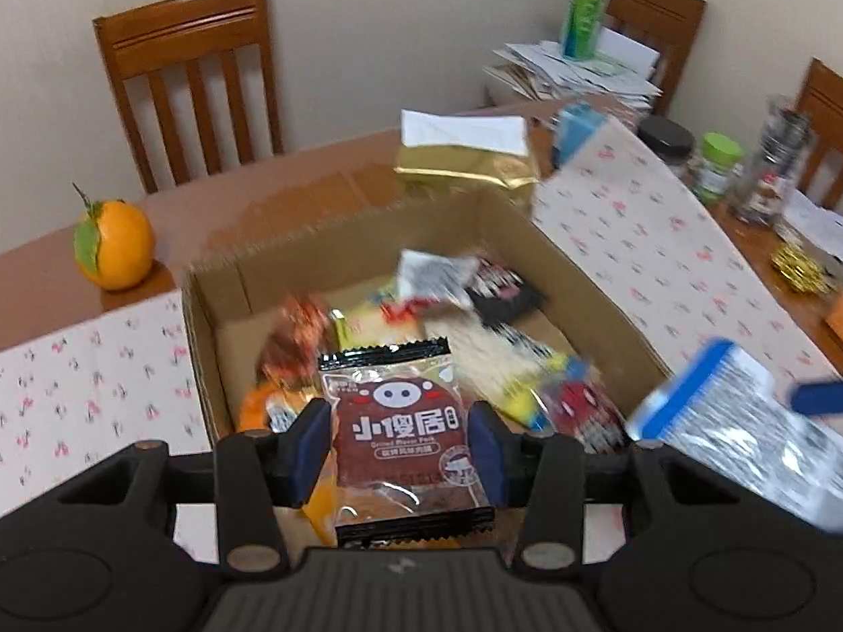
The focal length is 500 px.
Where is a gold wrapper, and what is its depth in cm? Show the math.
Position in the image: (431, 166)
Edges: (399, 154), (538, 179)
Span in the image = sqrt((538 - 399)^2 + (179 - 154)^2) = 141 px
True span: about 13.3 cm
Depth = focal length * true span / span in the image = 500 * 13.3 / 141 = 47.2 cm
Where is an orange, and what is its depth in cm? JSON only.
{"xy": [112, 239], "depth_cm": 38.3}
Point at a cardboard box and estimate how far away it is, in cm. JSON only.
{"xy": [341, 260], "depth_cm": 38.8}
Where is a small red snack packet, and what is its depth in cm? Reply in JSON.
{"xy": [405, 470], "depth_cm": 14.0}
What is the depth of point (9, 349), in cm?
36.4
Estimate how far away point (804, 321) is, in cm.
38.4
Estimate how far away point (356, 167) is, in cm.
56.0
